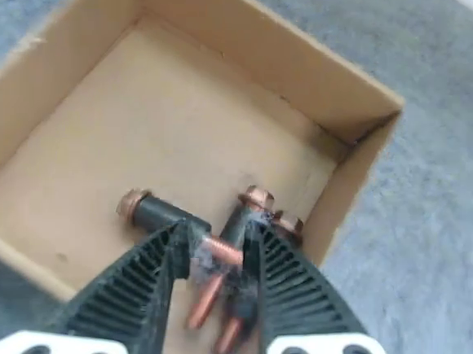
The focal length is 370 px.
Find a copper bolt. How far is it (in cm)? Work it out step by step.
Position in the image: (198, 315)
Endpoints: (191, 328), (219, 274)
Apparent size = sqrt((219 - 191)^2 + (328 - 274)^2) = 61 px
Actual size: about 2.9 cm
Depth = focal length * actual size / apparent size = 370 * 2.9 / 61 = 17.6 cm
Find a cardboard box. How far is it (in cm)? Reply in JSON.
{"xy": [165, 85], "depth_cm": 21.5}
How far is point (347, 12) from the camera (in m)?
0.250
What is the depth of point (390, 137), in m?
0.173
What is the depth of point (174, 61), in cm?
22.0
